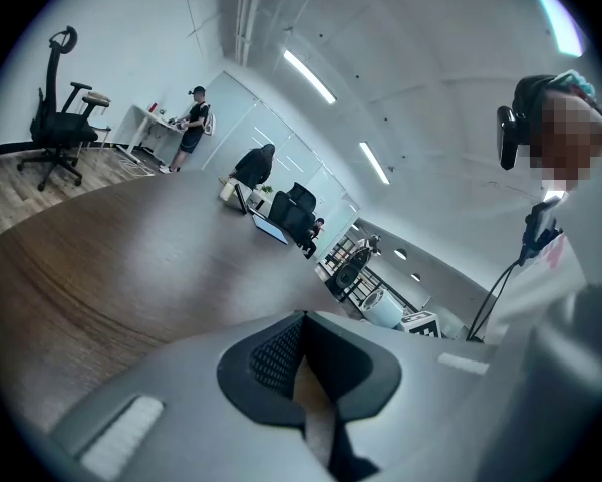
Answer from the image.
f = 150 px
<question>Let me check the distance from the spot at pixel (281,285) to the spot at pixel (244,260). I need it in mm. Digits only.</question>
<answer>125</answer>
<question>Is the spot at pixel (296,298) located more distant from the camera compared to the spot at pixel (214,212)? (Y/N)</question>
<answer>N</answer>
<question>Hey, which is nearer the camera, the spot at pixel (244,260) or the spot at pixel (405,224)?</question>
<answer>spot at pixel (244,260)</answer>
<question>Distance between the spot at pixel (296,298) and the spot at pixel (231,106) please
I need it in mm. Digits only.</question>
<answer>3973</answer>
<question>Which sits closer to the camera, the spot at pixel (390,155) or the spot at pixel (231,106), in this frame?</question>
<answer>spot at pixel (231,106)</answer>
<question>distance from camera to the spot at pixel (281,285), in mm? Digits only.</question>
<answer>417</answer>
